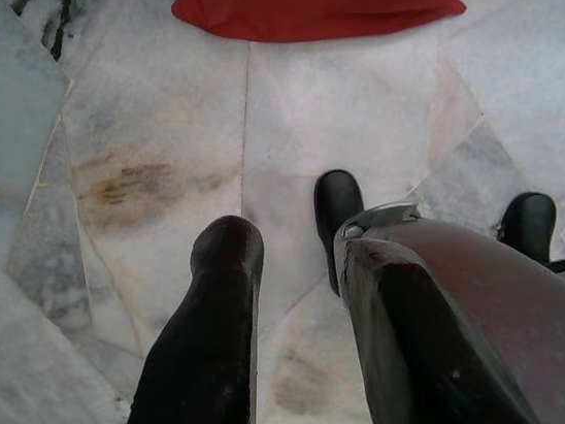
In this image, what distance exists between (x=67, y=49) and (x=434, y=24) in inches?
20.19

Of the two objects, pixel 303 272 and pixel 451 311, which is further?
pixel 303 272

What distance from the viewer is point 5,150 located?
61.2 centimetres

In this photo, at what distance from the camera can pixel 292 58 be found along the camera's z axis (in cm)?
58.6

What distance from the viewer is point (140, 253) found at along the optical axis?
62.6 cm

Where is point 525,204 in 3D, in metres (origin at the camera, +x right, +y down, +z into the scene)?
(0.341, -0.010, 0.590)

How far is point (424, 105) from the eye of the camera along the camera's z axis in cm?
59.2

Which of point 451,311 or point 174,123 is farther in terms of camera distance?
point 174,123

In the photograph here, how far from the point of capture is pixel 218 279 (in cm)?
7.2

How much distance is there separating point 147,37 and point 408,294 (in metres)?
0.615

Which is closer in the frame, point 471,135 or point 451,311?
point 451,311

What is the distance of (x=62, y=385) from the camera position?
667 mm

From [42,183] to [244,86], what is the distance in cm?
33.4

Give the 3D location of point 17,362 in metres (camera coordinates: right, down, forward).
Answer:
(-0.436, 0.247, 0.664)

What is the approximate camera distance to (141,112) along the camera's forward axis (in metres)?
0.600

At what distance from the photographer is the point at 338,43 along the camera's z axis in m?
0.583

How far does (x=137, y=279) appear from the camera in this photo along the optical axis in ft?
2.074

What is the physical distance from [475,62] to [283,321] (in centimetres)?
46.1

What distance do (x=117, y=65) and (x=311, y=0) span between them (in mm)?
289

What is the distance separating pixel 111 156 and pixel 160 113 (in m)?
0.095

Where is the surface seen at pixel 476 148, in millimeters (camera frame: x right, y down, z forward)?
(275, -90, 598)
